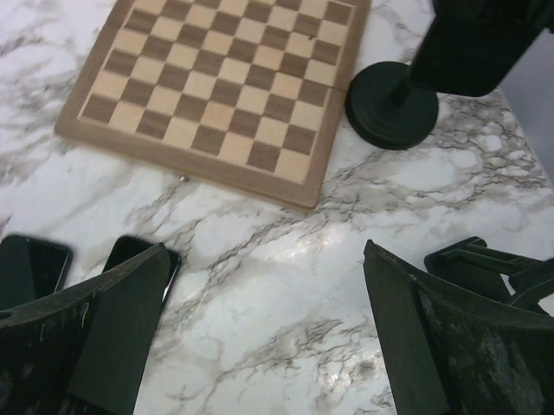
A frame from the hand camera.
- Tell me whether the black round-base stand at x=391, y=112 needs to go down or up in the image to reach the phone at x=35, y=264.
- Down.
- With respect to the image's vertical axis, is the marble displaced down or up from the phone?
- Down.
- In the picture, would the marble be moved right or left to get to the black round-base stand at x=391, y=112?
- Right.
